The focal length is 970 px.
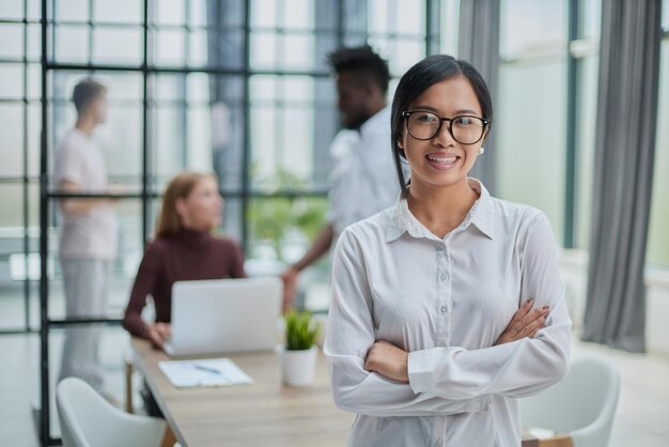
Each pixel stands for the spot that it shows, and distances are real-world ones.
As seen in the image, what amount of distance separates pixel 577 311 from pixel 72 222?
4606 mm

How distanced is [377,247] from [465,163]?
0.74 ft

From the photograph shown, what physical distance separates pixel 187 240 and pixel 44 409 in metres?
1.21

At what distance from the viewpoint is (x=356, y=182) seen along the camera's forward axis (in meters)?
3.94

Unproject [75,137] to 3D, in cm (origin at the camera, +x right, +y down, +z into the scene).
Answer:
(-119, -40, 445)

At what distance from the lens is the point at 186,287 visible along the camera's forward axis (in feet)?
10.4

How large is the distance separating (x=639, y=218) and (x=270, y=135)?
3066mm

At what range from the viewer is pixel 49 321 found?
445cm

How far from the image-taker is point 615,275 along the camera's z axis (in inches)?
276

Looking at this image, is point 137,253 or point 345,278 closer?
point 345,278

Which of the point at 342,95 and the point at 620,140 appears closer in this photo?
the point at 342,95

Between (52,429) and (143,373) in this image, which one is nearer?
(143,373)

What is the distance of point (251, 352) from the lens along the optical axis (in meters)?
3.35

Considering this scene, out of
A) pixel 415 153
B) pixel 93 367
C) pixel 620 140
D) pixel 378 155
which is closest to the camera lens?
pixel 415 153

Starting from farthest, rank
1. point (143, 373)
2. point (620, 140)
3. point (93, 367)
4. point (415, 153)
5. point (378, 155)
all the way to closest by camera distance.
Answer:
point (620, 140)
point (93, 367)
point (378, 155)
point (143, 373)
point (415, 153)

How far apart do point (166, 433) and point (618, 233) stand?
192 inches

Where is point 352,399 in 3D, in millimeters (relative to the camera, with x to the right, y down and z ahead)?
(32, 321, 1771)

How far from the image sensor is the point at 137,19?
453cm

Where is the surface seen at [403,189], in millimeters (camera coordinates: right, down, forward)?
(133, -65, 1875)

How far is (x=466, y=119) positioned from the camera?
178 centimetres

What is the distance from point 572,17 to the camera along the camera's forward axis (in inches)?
323

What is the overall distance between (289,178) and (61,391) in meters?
2.44

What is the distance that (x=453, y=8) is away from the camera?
8.73 m
